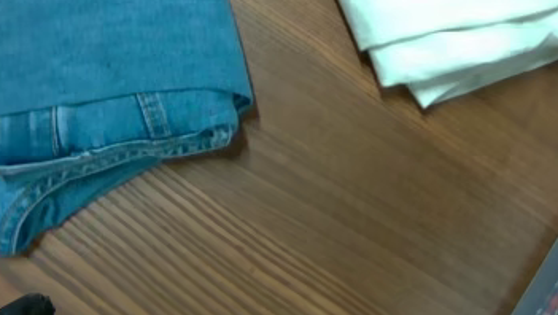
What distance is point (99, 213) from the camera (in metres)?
0.340

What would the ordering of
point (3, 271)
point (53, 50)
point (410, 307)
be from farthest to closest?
point (410, 307)
point (3, 271)
point (53, 50)

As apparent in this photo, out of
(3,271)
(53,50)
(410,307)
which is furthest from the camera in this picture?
(410,307)

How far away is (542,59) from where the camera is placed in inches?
14.83

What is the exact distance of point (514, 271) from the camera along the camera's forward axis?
368 millimetres

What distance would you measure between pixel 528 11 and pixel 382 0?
4.18 inches

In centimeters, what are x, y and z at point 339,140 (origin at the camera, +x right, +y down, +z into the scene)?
(4.3, -1.2, 36.3)

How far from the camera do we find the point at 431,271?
1.184ft

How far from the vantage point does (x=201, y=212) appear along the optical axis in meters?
0.347

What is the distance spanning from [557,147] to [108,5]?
333 millimetres

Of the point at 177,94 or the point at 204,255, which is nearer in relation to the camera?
the point at 177,94

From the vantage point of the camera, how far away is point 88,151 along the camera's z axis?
298 millimetres

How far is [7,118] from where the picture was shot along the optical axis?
29.4 centimetres

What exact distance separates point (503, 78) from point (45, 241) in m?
0.339

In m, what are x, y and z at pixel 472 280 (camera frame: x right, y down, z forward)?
(0.139, 0.088, 0.364)

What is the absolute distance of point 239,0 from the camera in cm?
36.6

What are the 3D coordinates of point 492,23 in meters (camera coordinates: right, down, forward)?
(0.146, -0.092, 0.342)

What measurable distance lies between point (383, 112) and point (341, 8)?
8.3 cm

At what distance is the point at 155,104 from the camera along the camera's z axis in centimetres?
30.1

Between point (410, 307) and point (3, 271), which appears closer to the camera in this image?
point (3, 271)

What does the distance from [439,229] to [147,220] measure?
20.2cm

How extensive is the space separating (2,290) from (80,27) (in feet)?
0.551

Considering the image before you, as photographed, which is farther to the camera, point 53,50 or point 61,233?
point 61,233
